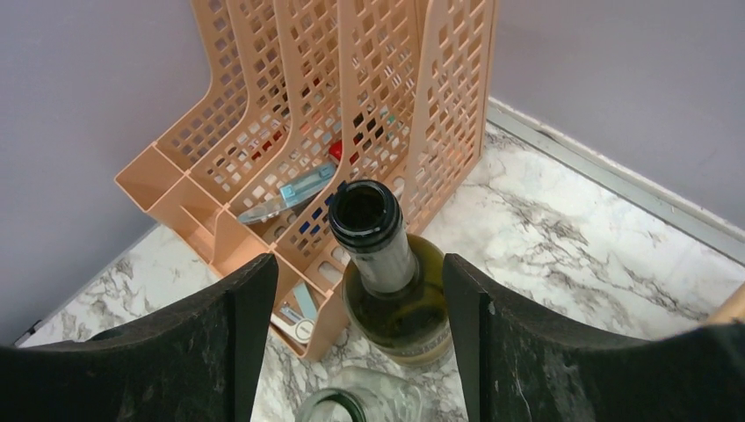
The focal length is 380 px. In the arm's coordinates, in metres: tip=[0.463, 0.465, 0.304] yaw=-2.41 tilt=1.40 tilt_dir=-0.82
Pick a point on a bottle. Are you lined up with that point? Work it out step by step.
Bottle: at (392, 289)
Going straight down, the gripper lands at: (361, 262)
Gap right in the picture ≈ 0.005 m
Gap up in the picture ≈ 0.007 m (as if seen from straight overhead; perspective puts the point's pixel below the landing spot)
Picture right, in the arm's axes = (cos(yaw), sin(yaw)) = (cos(-2.41), sin(-2.41)) = (-0.744, -0.668)
Picture up, in the arm's axes = (-sin(yaw), cos(yaw)) = (0.668, -0.744)
Move = gap right * picture right + gap up * picture up = 0.005 * (-0.744, -0.668) + 0.007 * (0.668, -0.744) = (0.001, -0.009) m
New position = tip + move = (0.463, 0.465) + (0.001, -0.009) = (0.464, 0.456) m
Length of the move = sqrt(0.001^2 + (-0.009)^2) = 0.009 m
Lined up (within 0.02 m)? 0.009 < 0.02, so yes
